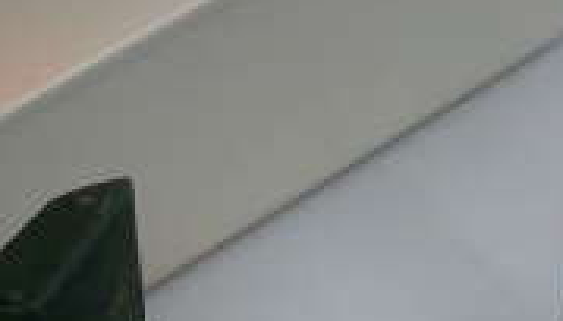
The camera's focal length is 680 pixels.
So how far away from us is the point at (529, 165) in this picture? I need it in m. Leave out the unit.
0.246

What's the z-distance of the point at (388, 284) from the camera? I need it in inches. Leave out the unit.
8.9

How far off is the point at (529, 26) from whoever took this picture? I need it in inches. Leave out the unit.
10.5

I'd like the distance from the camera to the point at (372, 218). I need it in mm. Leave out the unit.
248

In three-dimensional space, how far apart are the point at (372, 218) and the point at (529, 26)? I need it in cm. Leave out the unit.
9.8

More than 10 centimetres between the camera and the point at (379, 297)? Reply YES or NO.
YES.

